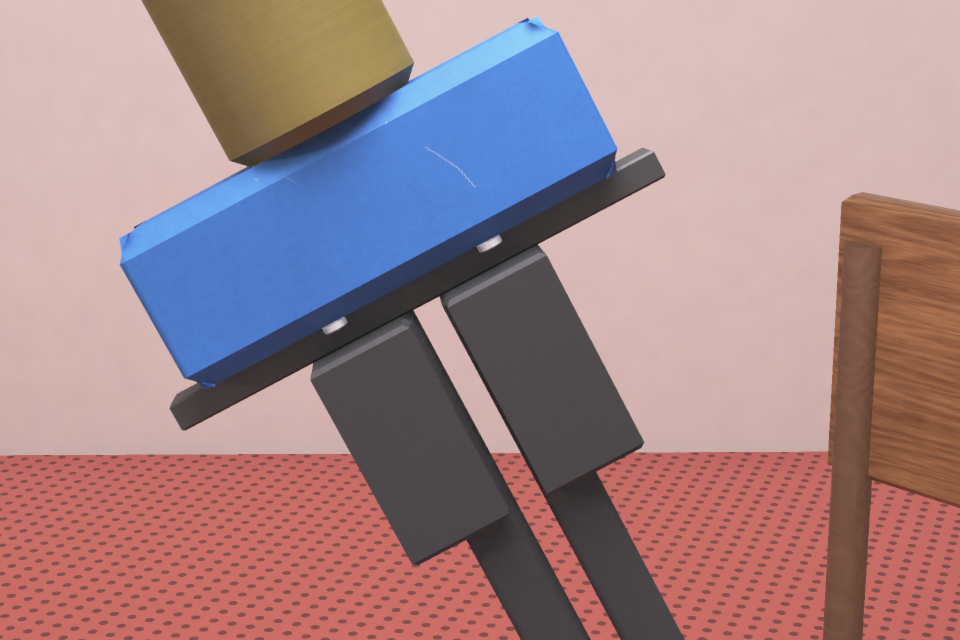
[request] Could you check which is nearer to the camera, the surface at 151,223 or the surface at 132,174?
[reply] the surface at 151,223
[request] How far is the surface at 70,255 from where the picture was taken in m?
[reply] 2.95m
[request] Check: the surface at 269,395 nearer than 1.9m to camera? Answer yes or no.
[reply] no
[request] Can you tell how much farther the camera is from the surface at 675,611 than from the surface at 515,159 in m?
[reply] 2.14m
